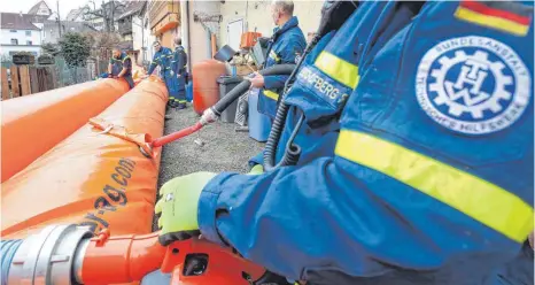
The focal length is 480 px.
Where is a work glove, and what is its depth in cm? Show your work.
Location: (180, 207)
Edges: (165, 245), (195, 172)
Size in the image = √((195 − 165)² + (245 − 172)²) = 79 px
Physical size ≈ 13.2 cm
Depth = focal length × physical size ÷ size in the image = 480 × 13.2 ÷ 79 = 80.2 cm
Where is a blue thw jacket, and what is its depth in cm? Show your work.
Location: (280, 55)
Edges: (264, 114), (294, 16)
Size in the image = √((294 − 264)² + (114 − 16)²) = 102 px
Physical size ≈ 65.6 cm
Depth = focal length × physical size ÷ size in the image = 480 × 65.6 ÷ 102 = 308.7 cm
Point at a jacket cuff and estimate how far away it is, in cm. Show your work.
Location: (211, 208)
Edges: (208, 239), (216, 176)
Size in the image = √((216 − 208)² + (239 − 176)²) = 64 px
Physical size ≈ 10.2 cm
Depth = focal length × physical size ÷ size in the image = 480 × 10.2 ÷ 64 = 76.5 cm
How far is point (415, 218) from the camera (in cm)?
63.3
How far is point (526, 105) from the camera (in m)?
0.62
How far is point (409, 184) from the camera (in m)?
0.64
